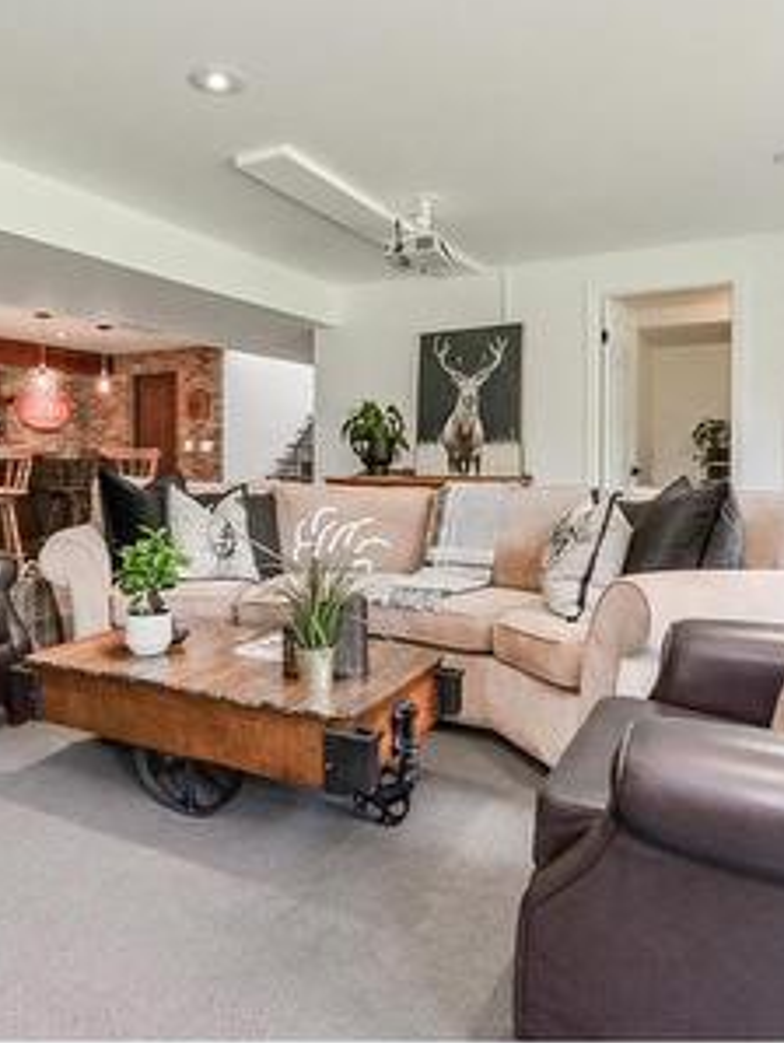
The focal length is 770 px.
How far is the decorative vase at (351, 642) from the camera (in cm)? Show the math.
Edge pixels: (351, 596), (351, 679)
Physical size ≈ 22.6 cm
Size in pixels = 679 − 596 = 83 px
Distance from the camera = focal length × physical size ÷ size in pixels = 770 × 22.6 ÷ 83 = 209.7 cm
